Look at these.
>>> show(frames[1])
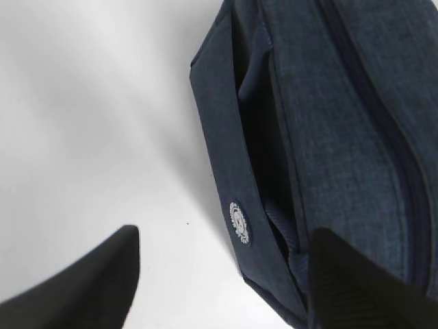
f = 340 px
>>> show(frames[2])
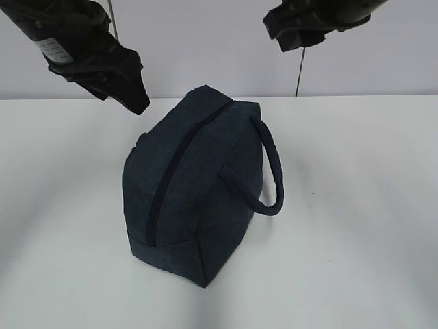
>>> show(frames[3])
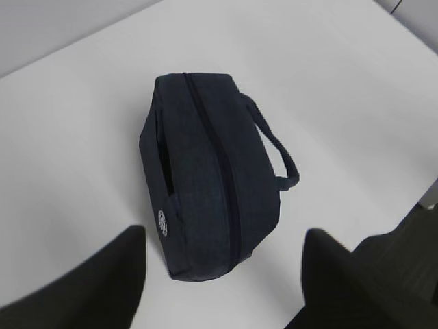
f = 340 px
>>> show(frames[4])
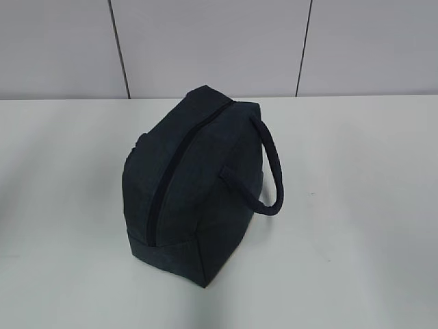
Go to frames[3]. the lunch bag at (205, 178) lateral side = left
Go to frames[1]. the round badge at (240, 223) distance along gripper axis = 8.7 cm
